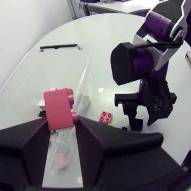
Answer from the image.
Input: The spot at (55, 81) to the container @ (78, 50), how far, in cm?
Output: 16.1 cm
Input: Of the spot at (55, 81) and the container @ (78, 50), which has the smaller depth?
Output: the container @ (78, 50)
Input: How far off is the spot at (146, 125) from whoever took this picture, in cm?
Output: 32.1 cm
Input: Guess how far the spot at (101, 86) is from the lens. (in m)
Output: 0.414 m
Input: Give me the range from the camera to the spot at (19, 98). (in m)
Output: 0.266 m
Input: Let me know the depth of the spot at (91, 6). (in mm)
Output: 1082 mm
